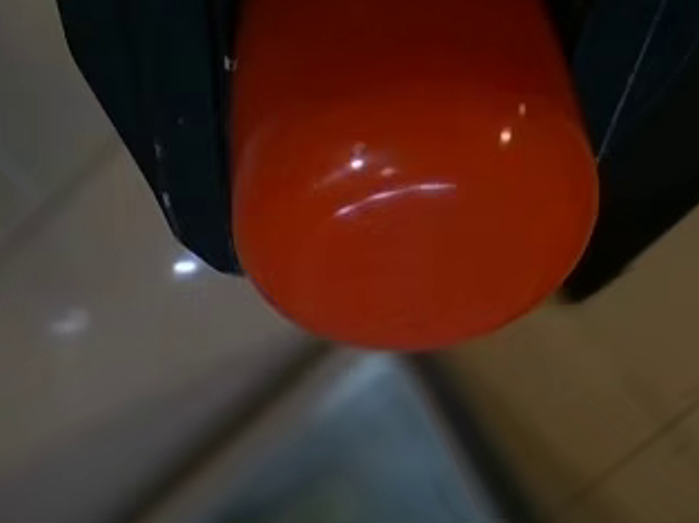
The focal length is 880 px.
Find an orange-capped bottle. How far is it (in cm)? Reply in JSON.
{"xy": [412, 119], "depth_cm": 5.8}
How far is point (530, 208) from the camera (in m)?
0.06
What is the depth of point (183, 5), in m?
0.07
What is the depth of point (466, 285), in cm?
6.6
